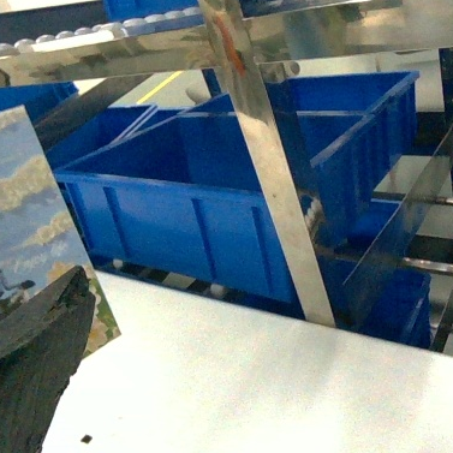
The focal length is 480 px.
What's the horizontal offset of the flower gift bag at column 10, row 239 from the tool tip in this view? Roughly 16.4 cm to the left.
How much further along its pointing direction must the tool tip go to reach the level of the flower gift bag at column 10, row 239? That'd be 16.7 cm.
